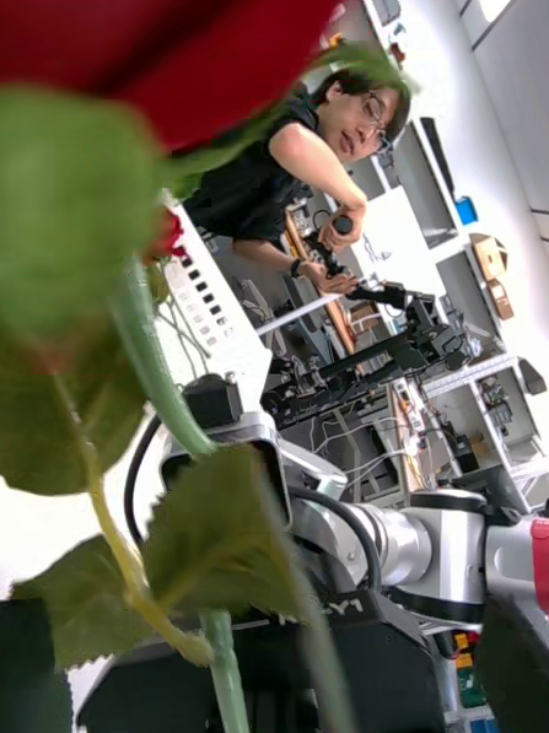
Q: For pixel [305, 335] and pixel [504, 113], which is farther from the camera?
a. pixel [504, 113]
b. pixel [305, 335]
A: a
Q: distance from camera to pixel [499, 437]?
a. 2.8m
b. 4.9m
c. 1.6m
d. 0.9m
A: b
Q: Tell me the distance from the viewpoint to pixel [204, 251].
a. 0.9m
b. 1.2m
A: a
Q: i need the depth for pixel [419, 275]
a. 2.0m
b. 2.9m
c. 1.4m
d. 1.0m
A: b
Q: what's the real distance pixel [499, 437] to pixel [305, 335]
a. 0.6m
b. 1.3m
c. 2.5m
A: c
Q: Estimate the distance from the camera to pixel [456, 459].
a. 7.5m
b. 4.9m
A: b
